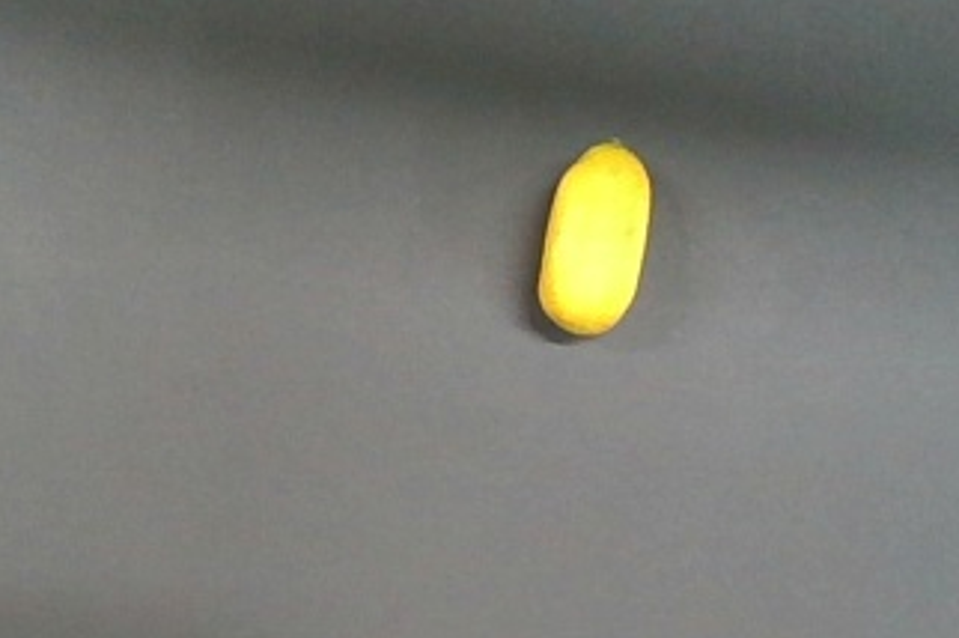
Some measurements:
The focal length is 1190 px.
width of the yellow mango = 4.4 centimetres
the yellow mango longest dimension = 8.6 centimetres
